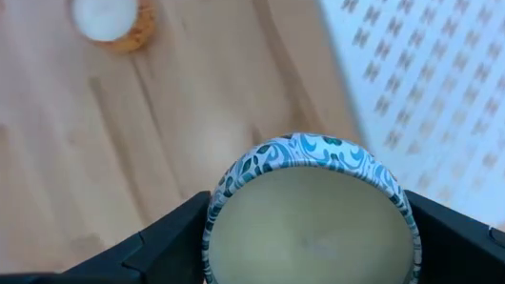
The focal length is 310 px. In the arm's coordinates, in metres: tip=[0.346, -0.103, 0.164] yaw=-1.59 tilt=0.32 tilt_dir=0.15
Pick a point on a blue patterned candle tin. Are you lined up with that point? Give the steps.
Blue patterned candle tin: at (310, 231)
Spot straight below the gripper: (311, 207)
Error right in the image: about -0.002 m
Error up in the image: about 0.000 m
Image right, in the arm's axes = (cos(yaw), sin(yaw)) = (cos(-1.59), sin(-1.59)) = (-0.019, -1.000)
Image up, in the arm's axes = (-sin(yaw), cos(yaw)) = (1.000, -0.019)
Move = error right * image right + error up * image up = -0.002 * (-0.019, -1.000) + 0.000 * (1.000, -0.019) = (0.000, 0.002) m
Goal = tip + move = (0.346, -0.103) + (0.000, 0.002) = (0.346, -0.101) m
Distance to move = sqrt(0.000^2 + 0.002^2) = 0.002 m
Lined up (within 0.02 m)? 0.002 < 0.02, so yes
